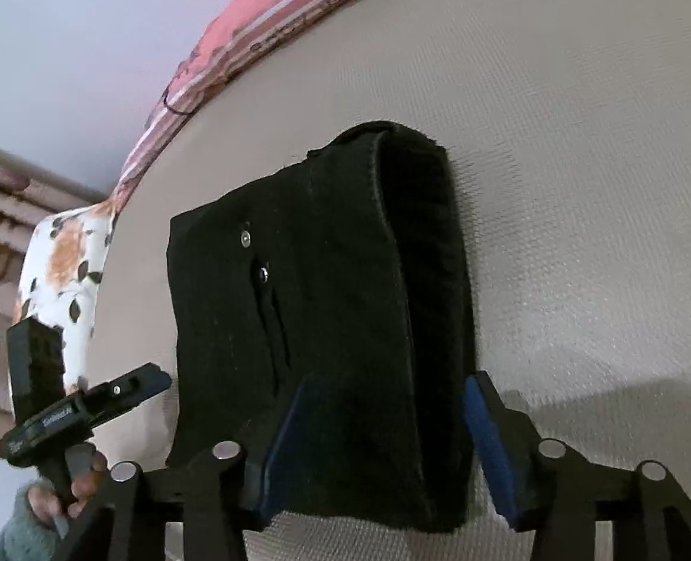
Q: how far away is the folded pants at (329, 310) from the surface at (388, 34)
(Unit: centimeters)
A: It's about 26.4 centimeters.
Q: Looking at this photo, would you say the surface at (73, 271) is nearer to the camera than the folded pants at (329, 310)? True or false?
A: false
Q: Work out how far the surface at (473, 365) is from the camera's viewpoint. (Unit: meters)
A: Estimated at 0.153 meters.
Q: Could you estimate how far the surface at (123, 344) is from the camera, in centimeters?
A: 48.1 centimeters or so.
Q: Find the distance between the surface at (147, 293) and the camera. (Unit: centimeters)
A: Looks like 44.7 centimeters.
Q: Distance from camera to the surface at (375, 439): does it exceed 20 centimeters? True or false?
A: false
